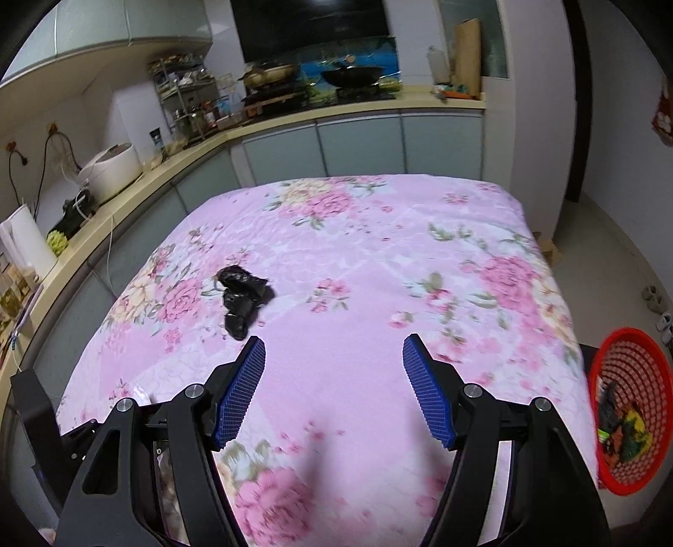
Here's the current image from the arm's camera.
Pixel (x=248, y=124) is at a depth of 41.2 inches.
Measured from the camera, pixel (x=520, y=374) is 6.3 inches away.
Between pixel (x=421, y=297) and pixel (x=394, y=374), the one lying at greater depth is pixel (x=421, y=297).
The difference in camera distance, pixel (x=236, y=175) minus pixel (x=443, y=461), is 40.3 inches.
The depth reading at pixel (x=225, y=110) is 49.0 inches.
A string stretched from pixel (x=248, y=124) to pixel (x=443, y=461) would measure 53.0 inches.
